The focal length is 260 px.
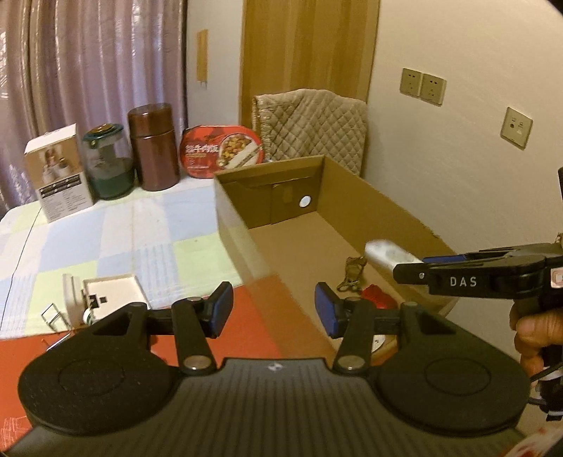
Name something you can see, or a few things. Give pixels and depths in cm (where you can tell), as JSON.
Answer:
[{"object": "glass jar", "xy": [107, 162]}, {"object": "red food bowl", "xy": [222, 151], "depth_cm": 60.2}, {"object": "white tray", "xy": [109, 291], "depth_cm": 32.5}, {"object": "white carton", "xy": [58, 172], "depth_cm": 41.5}, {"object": "open cardboard box", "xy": [232, 214], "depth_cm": 32.6}, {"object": "red mat", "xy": [253, 327], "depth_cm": 32.9}]

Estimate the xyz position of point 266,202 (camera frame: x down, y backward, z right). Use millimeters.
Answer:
(-39, -465, -17)

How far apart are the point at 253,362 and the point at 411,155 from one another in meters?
0.897

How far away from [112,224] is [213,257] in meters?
0.242

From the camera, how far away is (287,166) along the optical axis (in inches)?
17.38

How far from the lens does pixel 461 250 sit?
68.9cm

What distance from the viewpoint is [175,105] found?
4.172ft

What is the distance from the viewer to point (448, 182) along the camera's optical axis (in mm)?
684

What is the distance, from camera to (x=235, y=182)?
0.411 metres

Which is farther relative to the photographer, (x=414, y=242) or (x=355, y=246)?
(x=355, y=246)

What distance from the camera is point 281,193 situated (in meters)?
0.465

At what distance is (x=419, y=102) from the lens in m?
0.689

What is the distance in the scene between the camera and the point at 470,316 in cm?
67.4

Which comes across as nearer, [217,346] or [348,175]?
[217,346]

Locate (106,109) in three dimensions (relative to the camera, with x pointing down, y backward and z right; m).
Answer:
(-0.602, -1.074, -0.883)

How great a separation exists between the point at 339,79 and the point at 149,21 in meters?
1.026

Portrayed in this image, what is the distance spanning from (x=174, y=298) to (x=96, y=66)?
1.310 metres

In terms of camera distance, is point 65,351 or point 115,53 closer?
point 65,351
